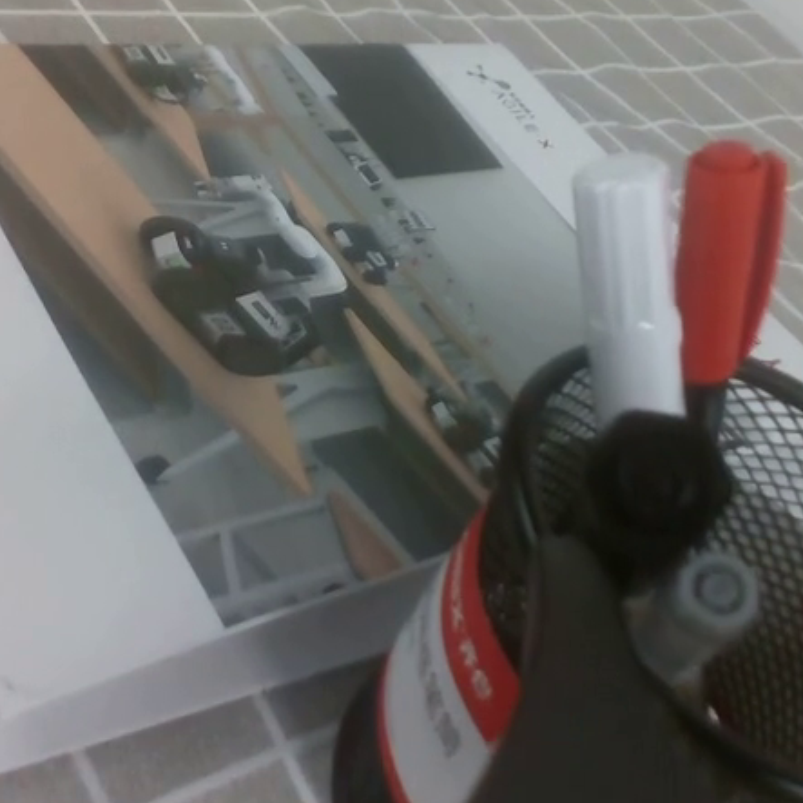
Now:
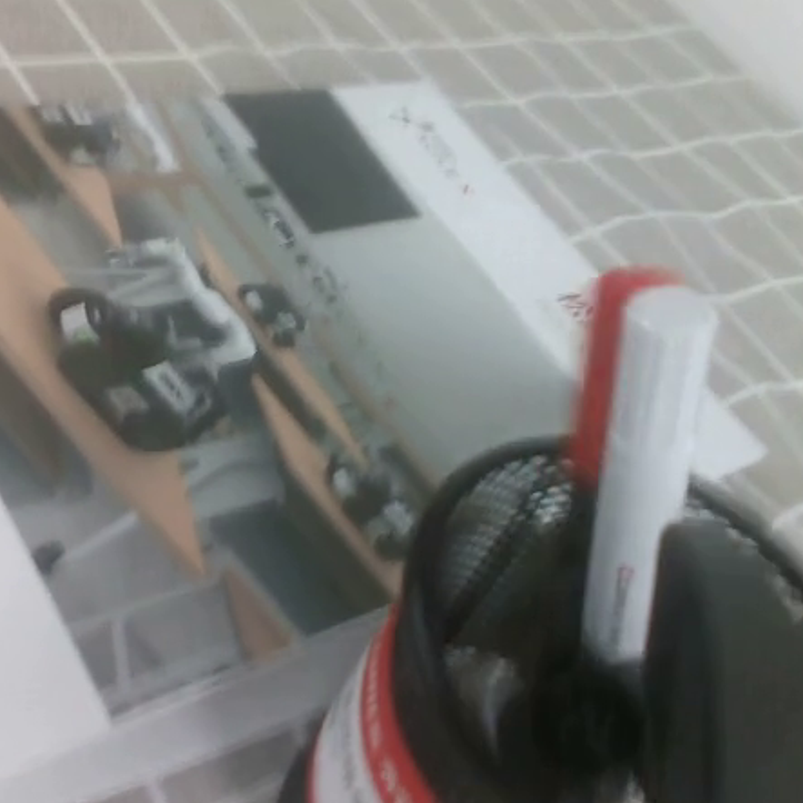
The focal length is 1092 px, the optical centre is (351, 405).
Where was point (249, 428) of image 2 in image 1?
[345, 358]
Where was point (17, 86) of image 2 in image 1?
[93, 32]
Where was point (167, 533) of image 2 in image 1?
[270, 453]
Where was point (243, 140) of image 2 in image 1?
[323, 87]
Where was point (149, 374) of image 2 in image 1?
[243, 302]
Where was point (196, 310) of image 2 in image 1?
[286, 244]
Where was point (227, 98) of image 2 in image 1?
[303, 49]
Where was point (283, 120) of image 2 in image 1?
[361, 71]
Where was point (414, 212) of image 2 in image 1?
[496, 164]
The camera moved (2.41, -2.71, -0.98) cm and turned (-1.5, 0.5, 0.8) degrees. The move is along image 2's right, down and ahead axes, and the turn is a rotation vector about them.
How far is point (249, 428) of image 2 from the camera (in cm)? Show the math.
Match in image 1: (345, 358)
Lens distortion: small
Without the rotation = (345, 358) rotated by (1.5, -0.5, -0.8) degrees = (335, 329)
Shift in y = 329 − 428 = -99 px
Pixels from centre = 329 − 405 = -76 px
Depth = (focal length × move down − pixels from centre × move ahead) / shift = (1092 × (-2.71) − (-76) × (-0.98)) / (-99) = (-2959.32 − 74.48) / (-99) = -3033.8 / (-99) = 30.6 cm
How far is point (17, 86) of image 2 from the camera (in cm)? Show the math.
Match in image 1: (93, 32)
Lens distortion: small
Without the rotation = (93, 32) rotated by (1.5, -0.5, -0.8) degrees = (75, 3)
Shift in y = 3 − 86 = -83 px
Pixels from centre = 3 − 405 = -402 px
Depth = (focal length × move down − pixels from centre × move ahead) / shift = (1092 × (-2.71) − (-402) × (-0.98)) / (-83) = (-2959.32 − 393.96) / (-83) = -3353.28 / (-83) = 40.4 cm
